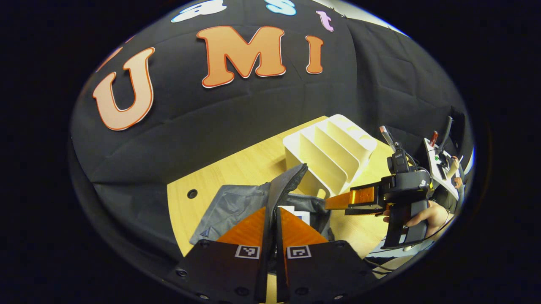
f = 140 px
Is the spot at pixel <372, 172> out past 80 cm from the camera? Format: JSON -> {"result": false}
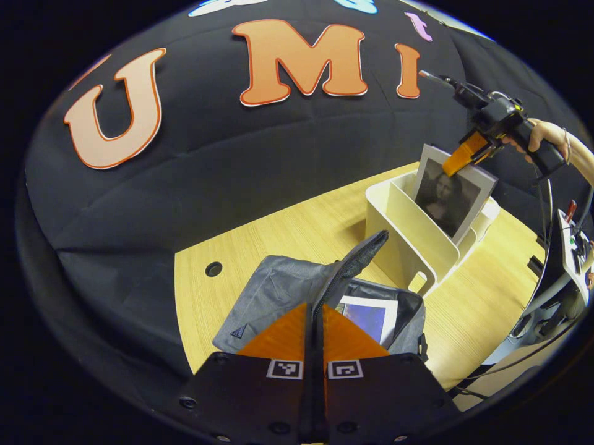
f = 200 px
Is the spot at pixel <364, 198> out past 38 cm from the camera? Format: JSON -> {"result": true}
